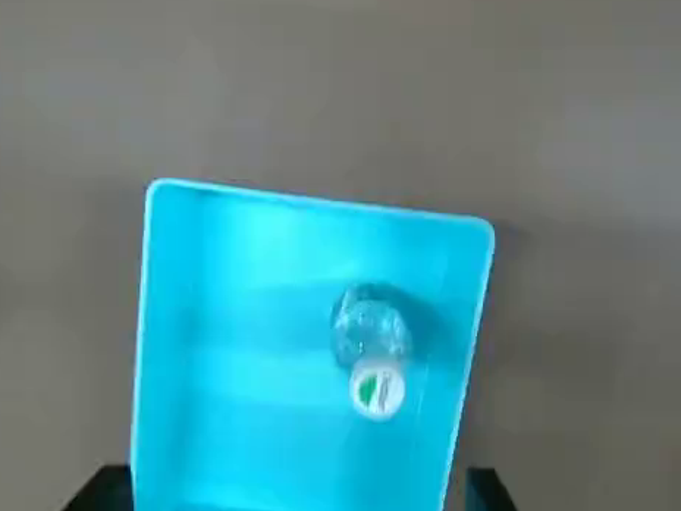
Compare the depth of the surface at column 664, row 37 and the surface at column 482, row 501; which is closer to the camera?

surface at column 482, row 501

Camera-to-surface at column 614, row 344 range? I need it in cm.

50.9

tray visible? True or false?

True.

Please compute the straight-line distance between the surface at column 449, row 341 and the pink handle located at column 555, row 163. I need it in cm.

Not in the image.

